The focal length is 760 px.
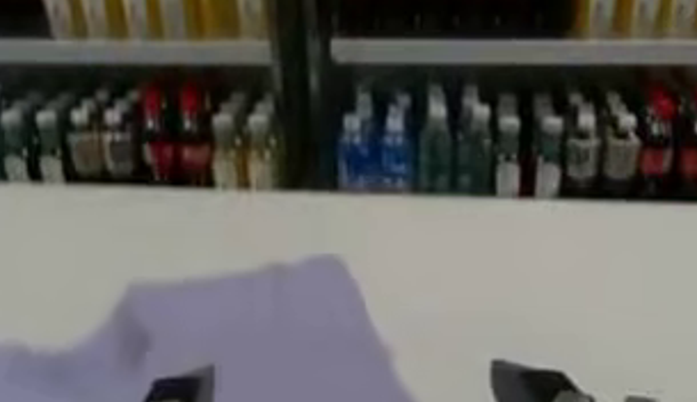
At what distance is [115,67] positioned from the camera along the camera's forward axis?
5.556 feet

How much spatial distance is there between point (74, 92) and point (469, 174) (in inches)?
33.86

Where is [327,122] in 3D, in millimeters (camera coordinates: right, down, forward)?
(-37, -145, 1448)

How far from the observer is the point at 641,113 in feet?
4.780

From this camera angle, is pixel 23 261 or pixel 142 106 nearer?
pixel 23 261

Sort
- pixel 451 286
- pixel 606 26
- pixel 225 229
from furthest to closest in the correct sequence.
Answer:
pixel 606 26
pixel 225 229
pixel 451 286

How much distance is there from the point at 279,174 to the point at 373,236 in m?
0.937

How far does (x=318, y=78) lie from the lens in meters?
1.373

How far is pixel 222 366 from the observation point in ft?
1.461

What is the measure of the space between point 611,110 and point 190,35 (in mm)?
819

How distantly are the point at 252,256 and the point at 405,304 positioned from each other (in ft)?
0.421

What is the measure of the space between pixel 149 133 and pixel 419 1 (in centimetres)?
57.8

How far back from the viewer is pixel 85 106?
5.176ft

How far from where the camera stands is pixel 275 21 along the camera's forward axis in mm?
1314

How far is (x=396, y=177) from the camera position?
1.492 m

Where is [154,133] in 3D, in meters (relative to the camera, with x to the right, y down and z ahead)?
(-0.380, -0.129, 1.519)

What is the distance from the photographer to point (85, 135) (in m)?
1.523

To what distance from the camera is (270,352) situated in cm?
45.5

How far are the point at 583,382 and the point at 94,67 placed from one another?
4.957 feet

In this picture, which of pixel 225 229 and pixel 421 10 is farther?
pixel 421 10

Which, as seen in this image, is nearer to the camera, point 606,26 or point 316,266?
point 316,266

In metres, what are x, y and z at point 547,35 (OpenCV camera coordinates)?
(0.362, -0.298, 1.391)

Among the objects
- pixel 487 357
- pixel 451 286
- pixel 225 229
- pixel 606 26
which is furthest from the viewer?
pixel 606 26
